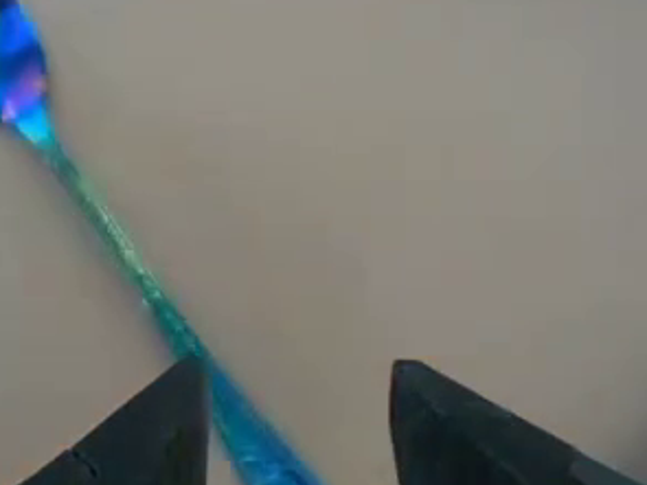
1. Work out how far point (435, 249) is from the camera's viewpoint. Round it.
19 cm
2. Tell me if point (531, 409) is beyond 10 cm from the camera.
Yes
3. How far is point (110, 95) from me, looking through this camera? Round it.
16 cm
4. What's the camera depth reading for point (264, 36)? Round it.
18 cm
